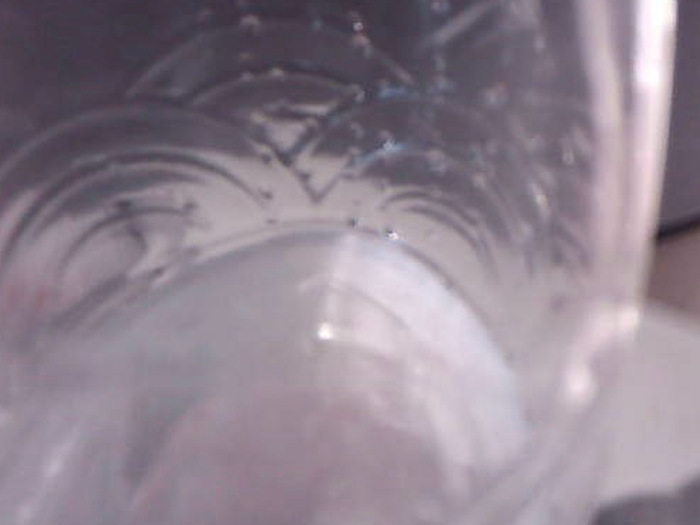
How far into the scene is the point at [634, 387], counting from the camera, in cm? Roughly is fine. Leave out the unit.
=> 30
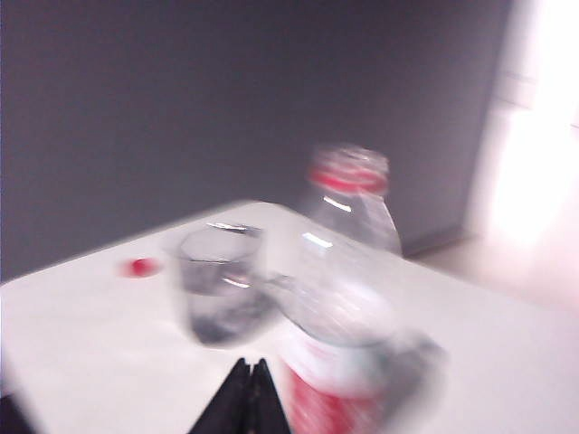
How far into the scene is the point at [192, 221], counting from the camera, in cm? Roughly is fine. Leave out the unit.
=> 71
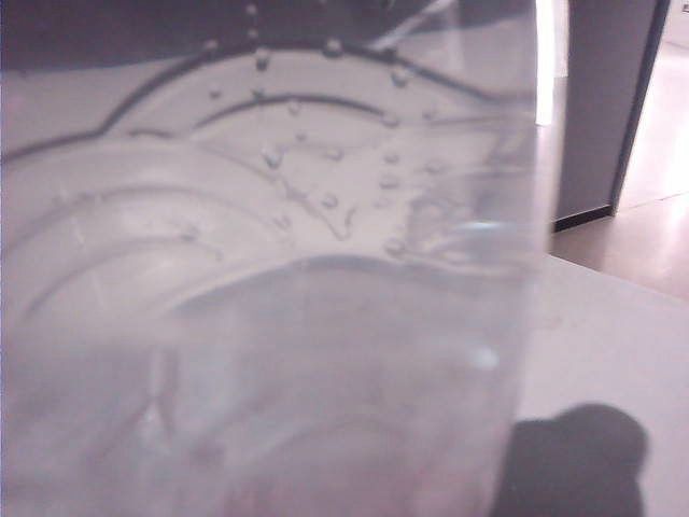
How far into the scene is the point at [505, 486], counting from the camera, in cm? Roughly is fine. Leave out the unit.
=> 19
